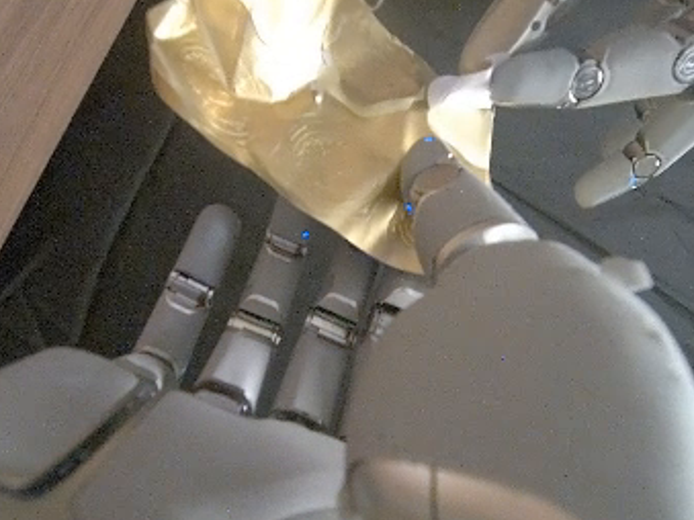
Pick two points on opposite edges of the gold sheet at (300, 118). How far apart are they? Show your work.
Physical span: about 5.6 cm
Opposite edges: (259, 174), (375, 18)
Span in pixels = sqrt((375 - 259)^2 + (174 - 18)^2) = 194 px
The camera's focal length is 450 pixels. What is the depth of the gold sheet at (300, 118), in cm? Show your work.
Depth = focal length * physical span / span in pixels = 450 * 5.6 / 194 = 13.0 cm
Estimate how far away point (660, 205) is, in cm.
60.9
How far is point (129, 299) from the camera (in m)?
0.525
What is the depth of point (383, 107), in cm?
13.5
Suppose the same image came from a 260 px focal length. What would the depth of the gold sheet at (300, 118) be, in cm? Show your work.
Depth = focal length * physical span / span in pixels = 260 * 5.6 / 194 = 7.5 cm
